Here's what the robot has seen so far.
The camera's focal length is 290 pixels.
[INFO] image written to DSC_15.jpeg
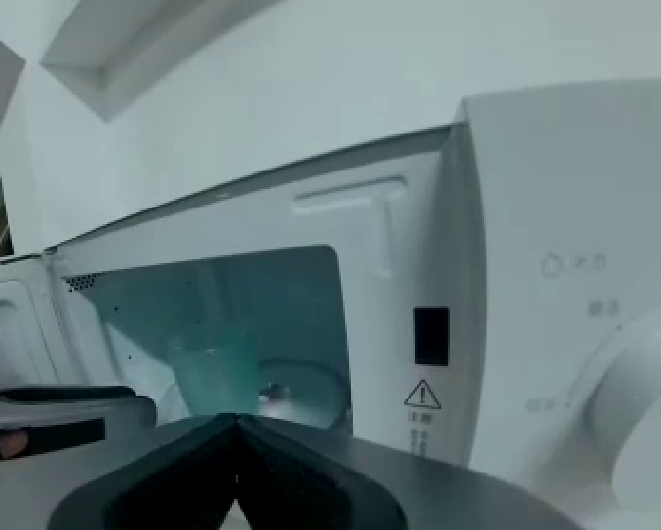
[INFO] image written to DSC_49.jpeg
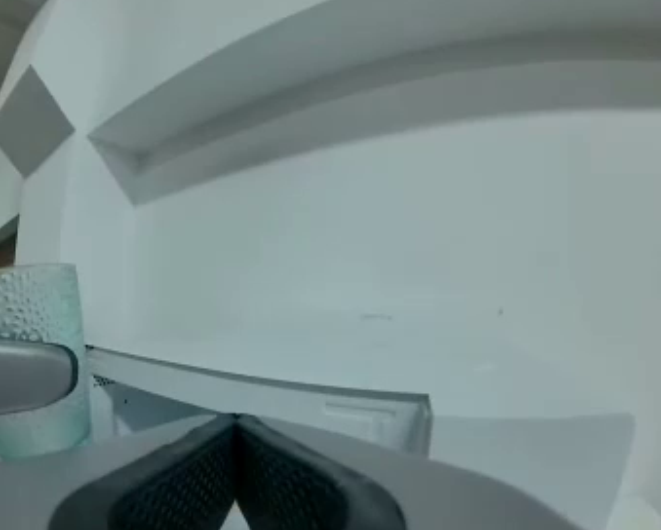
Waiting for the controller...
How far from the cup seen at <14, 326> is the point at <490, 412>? 206 mm
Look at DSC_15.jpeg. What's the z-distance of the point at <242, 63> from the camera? 384 mm
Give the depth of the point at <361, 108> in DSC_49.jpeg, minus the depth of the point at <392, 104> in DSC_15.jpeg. 136 mm
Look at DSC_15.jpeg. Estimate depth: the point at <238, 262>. 431 mm
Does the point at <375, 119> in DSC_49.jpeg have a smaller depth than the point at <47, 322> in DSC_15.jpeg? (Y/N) N
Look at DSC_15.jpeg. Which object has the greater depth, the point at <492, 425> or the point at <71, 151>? the point at <71, 151>
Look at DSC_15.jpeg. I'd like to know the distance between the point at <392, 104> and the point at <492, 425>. 353 mm
